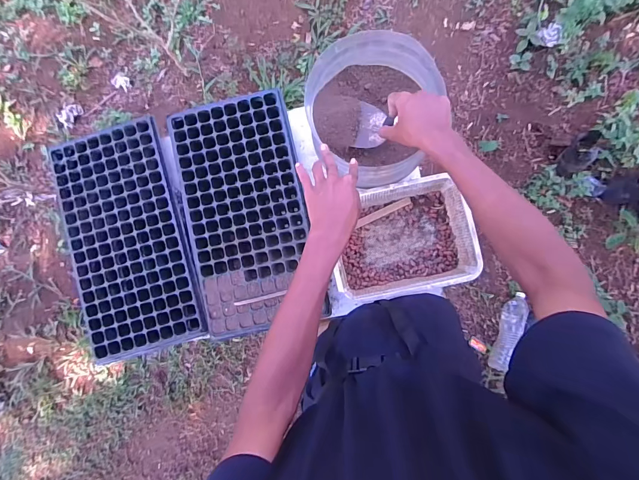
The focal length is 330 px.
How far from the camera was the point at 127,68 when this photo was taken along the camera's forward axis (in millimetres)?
1666

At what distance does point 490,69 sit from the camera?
146.5 centimetres

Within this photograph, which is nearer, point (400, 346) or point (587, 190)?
point (400, 346)

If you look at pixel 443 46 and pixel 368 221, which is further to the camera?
pixel 443 46

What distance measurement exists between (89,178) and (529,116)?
158.0cm

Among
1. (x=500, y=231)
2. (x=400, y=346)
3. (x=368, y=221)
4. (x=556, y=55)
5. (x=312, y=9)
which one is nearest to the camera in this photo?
(x=500, y=231)

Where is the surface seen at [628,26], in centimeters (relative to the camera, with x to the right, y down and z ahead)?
(123.3, -85.0, 132.6)

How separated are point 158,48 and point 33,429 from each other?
199.2 cm

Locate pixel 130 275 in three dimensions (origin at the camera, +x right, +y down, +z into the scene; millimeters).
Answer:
(-437, 82, 769)

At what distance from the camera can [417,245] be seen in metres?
0.742

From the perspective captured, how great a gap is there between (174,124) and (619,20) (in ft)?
5.713

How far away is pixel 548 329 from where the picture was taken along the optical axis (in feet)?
1.008

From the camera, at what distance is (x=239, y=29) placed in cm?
149.7

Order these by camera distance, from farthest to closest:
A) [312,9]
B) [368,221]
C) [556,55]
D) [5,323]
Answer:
1. [5,323]
2. [312,9]
3. [556,55]
4. [368,221]

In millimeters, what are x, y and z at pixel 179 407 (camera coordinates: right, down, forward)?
(-667, 794, 1582)

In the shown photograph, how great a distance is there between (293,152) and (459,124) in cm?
104.5

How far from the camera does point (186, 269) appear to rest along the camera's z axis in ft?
2.475

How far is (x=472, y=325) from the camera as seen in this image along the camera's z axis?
1.404m

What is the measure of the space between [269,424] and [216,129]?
0.637 metres

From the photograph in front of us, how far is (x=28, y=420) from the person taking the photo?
1.674 meters

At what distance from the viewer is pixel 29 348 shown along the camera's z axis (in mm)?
1618

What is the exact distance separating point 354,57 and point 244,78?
1000 mm

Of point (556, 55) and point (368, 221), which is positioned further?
point (556, 55)
